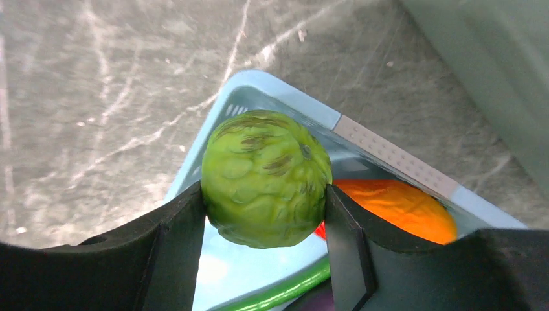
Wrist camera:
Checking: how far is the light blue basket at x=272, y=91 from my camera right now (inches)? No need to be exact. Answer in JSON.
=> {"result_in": 6}
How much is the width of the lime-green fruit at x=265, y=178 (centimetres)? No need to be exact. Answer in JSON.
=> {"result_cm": 6}
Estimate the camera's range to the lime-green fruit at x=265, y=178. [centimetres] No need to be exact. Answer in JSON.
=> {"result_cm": 12}
